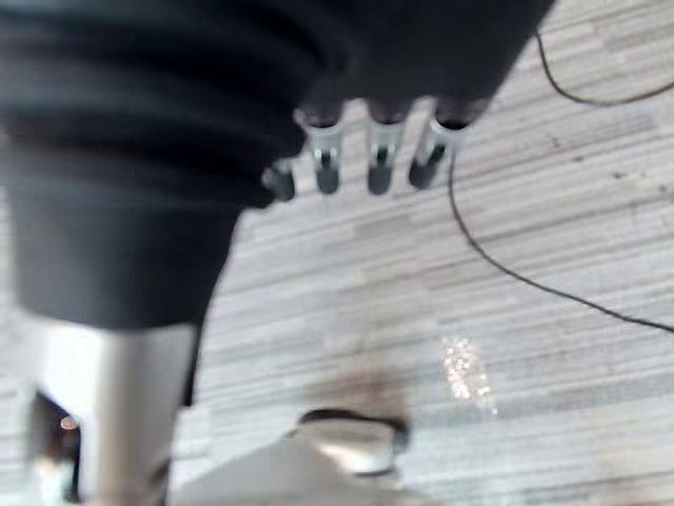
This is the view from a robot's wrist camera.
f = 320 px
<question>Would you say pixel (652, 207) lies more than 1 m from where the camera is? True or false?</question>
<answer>False</answer>
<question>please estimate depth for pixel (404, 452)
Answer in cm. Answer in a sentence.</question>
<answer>The estimated depth of pixel (404, 452) from the camera is 49.8 cm.</answer>
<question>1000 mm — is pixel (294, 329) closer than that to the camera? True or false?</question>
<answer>True</answer>
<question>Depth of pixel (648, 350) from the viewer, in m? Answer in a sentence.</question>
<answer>Seen from the camera, pixel (648, 350) lies at a depth of 0.459 m.</answer>
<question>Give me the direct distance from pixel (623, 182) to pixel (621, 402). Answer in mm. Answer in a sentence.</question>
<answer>The 3D distance between pixel (623, 182) and pixel (621, 402) comes to 354 mm.</answer>
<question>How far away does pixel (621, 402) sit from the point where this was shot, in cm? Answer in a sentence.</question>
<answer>The estimated depth of pixel (621, 402) from the camera is 44.9 cm.</answer>
